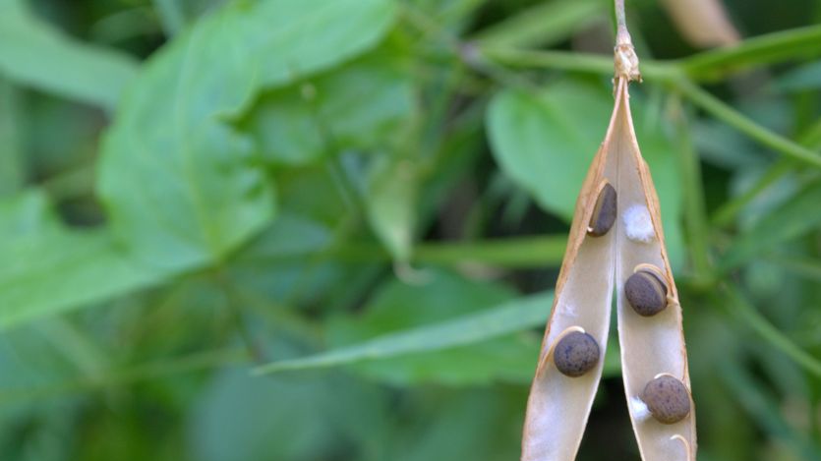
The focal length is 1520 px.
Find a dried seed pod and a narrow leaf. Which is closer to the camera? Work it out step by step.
Dried seed pod: pixel (635, 338), depth ≈ 14.9 cm
Narrow leaf: pixel (432, 336), depth ≈ 17.5 cm
Compare the depths: 14.9 < 17.5
Answer: dried seed pod
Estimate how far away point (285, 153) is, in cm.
19.7
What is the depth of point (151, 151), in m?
0.19
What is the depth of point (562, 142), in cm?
19.6
